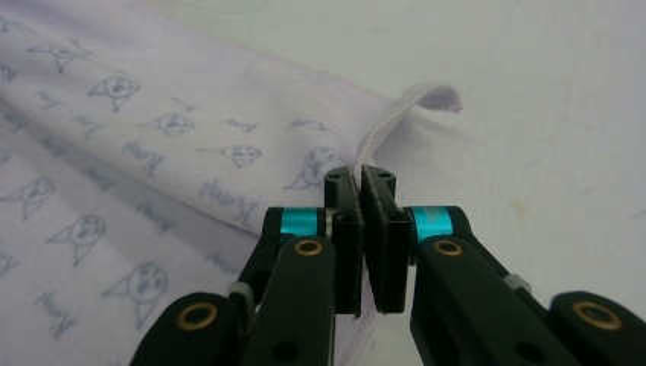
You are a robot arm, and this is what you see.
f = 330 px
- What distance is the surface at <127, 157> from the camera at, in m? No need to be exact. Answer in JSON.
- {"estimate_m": 0.18}
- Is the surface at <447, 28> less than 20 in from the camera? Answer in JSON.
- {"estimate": true}
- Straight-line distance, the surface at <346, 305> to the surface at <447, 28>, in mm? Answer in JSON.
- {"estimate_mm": 249}
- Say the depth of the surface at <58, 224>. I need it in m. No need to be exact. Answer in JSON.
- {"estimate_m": 0.18}
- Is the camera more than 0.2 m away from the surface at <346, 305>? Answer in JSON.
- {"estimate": false}
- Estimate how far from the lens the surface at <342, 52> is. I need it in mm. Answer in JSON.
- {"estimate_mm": 252}
